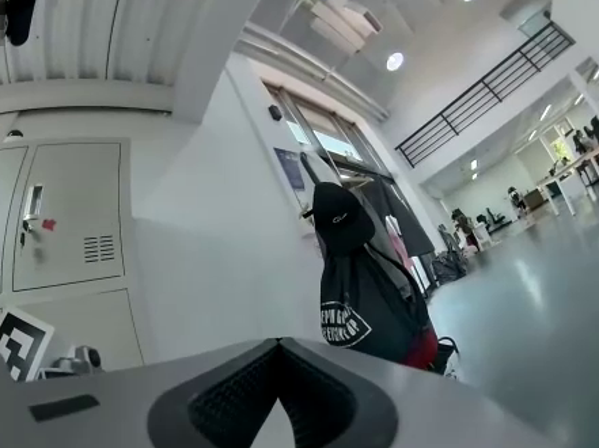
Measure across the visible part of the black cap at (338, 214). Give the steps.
True size ≈ 15.9 cm
Edges: (316, 228), (358, 203)
Apparent size = √((358 − 316)² + (228 − 203)²) = 49 px
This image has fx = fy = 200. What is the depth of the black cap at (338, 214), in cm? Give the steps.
Distance = focal length × true size ÷ apparent size = 200 × 15.9 ÷ 49 = 64.9 cm
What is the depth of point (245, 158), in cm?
147.9
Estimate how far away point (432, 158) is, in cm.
450.9
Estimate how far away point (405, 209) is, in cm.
89.2
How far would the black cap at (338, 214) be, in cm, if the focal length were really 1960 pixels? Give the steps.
Distance = focal length × true size ÷ apparent size = 1960 × 15.9 ÷ 49 = 636.0 cm
